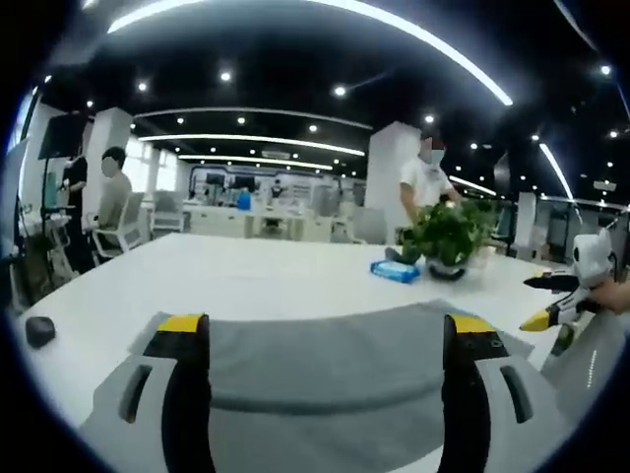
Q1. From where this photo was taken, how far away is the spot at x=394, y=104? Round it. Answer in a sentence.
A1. The spot at x=394, y=104 sits about 3.2 m away.

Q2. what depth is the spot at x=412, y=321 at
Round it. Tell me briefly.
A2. Somewhere near 0.4 m.

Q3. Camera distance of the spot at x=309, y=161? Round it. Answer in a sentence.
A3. It's 5.8 m away.

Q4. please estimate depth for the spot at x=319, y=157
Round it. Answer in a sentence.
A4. The camera is 5.8 m from the spot at x=319, y=157.

